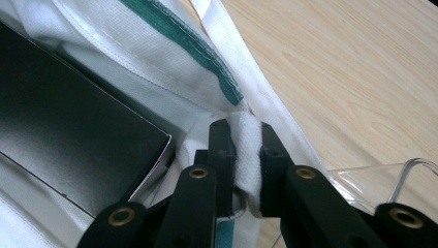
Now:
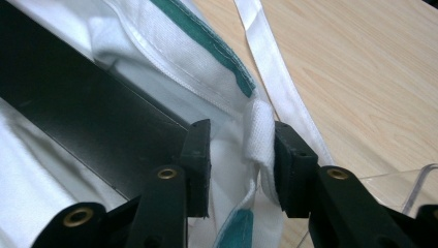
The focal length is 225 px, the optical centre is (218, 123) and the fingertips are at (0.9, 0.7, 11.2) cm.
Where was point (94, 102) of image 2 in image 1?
[36, 93]
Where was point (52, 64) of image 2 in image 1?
out of view
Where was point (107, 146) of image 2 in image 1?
[55, 146]
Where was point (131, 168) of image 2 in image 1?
[86, 172]
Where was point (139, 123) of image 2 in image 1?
[95, 117]
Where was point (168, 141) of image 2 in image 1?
[131, 137]
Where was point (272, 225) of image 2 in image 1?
[249, 225]
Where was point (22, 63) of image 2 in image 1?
out of view
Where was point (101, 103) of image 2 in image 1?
[46, 94]
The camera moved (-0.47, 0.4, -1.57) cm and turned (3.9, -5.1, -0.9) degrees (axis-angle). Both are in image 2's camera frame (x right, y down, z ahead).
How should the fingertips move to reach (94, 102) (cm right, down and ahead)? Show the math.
Match in image 1: (36, 93)
Lens distortion: small
Without the rotation = (36, 93) rotated by (-3.9, 5.1, 0.9) degrees = (68, 107)
Parallax in x = 68 − 94 = -26 px
Pixels from centre = 68 − 218 = -150 px
Depth = (focal length × move right − pixels from centre × move ahead) / parallax = (225 × (-0.47) − (-150) × (-1.57)) / (-26) = (-105.75 − 235.5) / (-26) = -341.25 / (-26) = 13.1 cm
Right of the camera = (x − centre x) × depth / focal length = (94 − 218) × 13.1 / 225 = -7.2 cm
Down from the camera = (y − centre y) × depth / focal length = (102 − 123) × 13.1 / 225 = -1.2 cm
From the fingertips = (right, down, depth) − fingertips = (-7.2, -1.2, 13.1) − (0.9, 0.7, 11.2) = (-8.1, -1.9, 1.9) cm
Between the fingers? no
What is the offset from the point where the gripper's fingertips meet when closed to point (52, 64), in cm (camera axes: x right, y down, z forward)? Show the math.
Match in image 1: out of view, so can't triangulate
Estimated depth ≈ 13.8 cm
Right of the camera = (x − centre x) × depth / focal length = (52 − 218) × 13.8 / 225 = -10.2 cm
Down from the camera = (y − centre y) × depth / focal length = (64 − 123) × 13.8 / 225 = -3.6 cm
From the fingertips = (right, down, depth) − fingertips = (-10.2, -3.6, 13.8) − (0.9, 0.7, 11.2) = (-11.1, -4.3, 2.6) cm
Between the fingers? no
